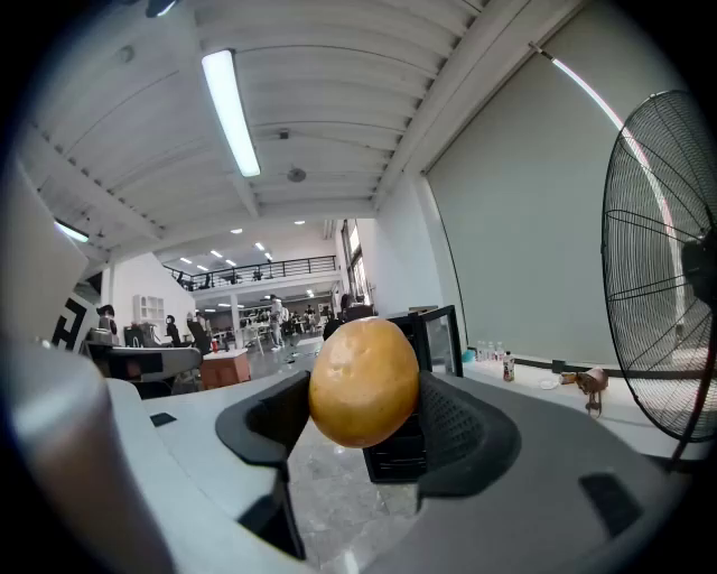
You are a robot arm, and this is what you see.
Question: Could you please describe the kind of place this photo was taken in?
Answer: It is a large indoor workspace with a high white ceiling, desks and an upper level with a railing.

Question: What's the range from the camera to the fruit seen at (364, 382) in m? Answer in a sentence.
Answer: The fruit seen at (364, 382) lies at roughly 0.07 metres from the camera.

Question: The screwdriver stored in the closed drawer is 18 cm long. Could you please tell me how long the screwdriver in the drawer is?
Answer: 18 cm

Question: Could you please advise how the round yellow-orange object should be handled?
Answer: Hold it gently but securely from both sides so that it isn't bruised or dropped.

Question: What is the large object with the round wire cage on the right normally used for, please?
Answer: Moving air to cool people

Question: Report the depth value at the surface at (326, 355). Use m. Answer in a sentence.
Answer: From the look of it, the surface at (326, 355) is 0.09 metres from the camera.

